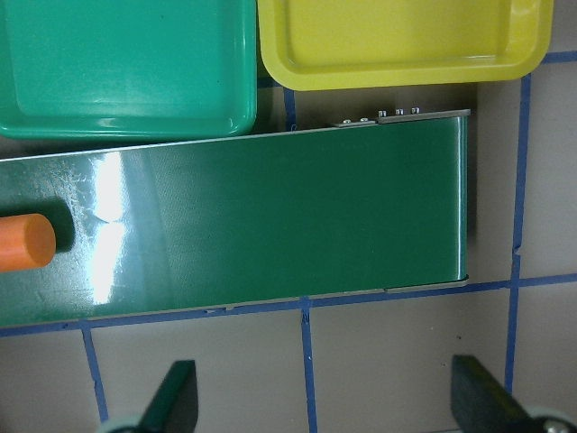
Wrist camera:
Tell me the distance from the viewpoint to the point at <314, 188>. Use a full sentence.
Along the camera's viewing axis, the point at <314, 188> is 36.1 cm out.

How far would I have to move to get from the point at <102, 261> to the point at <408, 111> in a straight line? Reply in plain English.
Straight-line distance, the point at <102, 261> to the point at <408, 111>: 32.2 cm.

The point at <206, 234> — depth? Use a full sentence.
Along the camera's viewing axis, the point at <206, 234> is 36.8 cm out.

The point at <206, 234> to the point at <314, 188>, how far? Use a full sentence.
The vector from the point at <206, 234> to the point at <314, 188> has a length of 10.2 cm.

